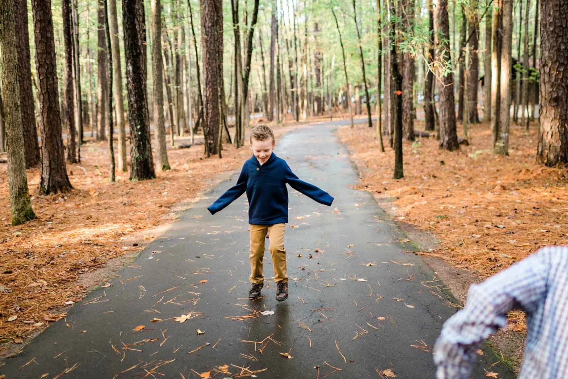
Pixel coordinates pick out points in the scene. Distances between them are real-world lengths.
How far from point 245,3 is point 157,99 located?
19056 mm

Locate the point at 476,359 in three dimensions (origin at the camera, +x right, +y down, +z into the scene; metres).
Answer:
(1.60, 1.42, 3.74)

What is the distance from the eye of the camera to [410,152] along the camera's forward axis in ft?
62.0

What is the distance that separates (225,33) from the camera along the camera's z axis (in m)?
38.5

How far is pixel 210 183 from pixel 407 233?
720 cm

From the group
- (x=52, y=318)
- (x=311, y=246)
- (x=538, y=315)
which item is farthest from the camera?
(x=311, y=246)

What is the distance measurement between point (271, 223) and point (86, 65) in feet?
143

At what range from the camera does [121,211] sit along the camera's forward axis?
9.96 m

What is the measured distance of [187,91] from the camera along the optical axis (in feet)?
103

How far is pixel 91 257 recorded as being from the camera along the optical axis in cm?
676

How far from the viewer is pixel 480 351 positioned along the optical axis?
153 inches

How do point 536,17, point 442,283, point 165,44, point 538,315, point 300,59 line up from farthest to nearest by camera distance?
point 300,59 → point 165,44 → point 536,17 → point 442,283 → point 538,315

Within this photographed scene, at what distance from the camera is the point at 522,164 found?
13841 millimetres

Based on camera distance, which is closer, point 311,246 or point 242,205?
point 311,246

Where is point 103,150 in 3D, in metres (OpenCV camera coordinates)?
(-10.60, -2.31, 25.48)

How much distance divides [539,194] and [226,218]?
23.3ft

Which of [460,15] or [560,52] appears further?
[460,15]

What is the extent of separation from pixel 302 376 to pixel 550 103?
11.5m

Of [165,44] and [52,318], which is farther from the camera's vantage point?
[165,44]

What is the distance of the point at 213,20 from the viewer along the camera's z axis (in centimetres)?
1904

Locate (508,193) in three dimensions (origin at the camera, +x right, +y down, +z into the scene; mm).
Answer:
(5266, 82, 10546)

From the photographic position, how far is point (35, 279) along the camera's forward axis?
5698mm

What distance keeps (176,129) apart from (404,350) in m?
33.7
